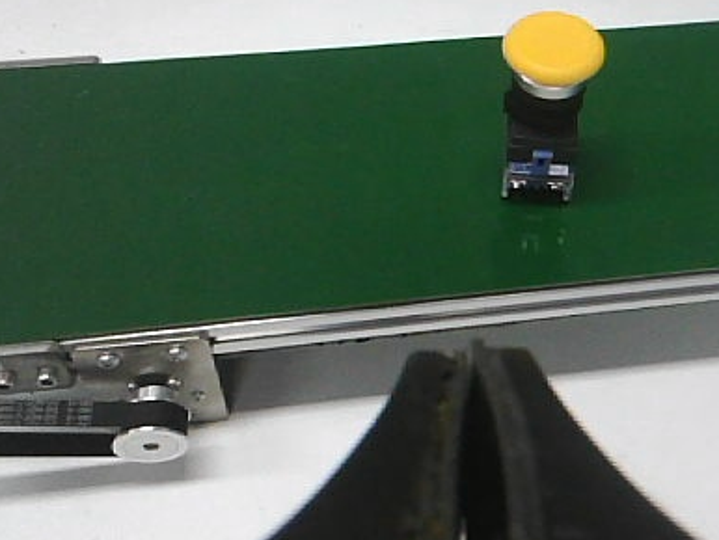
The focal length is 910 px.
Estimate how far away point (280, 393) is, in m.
0.40
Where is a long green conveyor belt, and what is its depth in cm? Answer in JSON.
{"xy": [77, 200], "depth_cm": 37.5}
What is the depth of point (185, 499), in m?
0.37
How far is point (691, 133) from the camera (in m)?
0.41
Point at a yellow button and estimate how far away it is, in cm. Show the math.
Pixel: (552, 47)
Opposite edges: (503, 49), (604, 49)
Size in the image = 604 - 503 = 101 px
Physical size ≈ 3.6 cm
Depth = focal length * physical size / size in the image = 910 * 3.6 / 101 = 32.4 cm
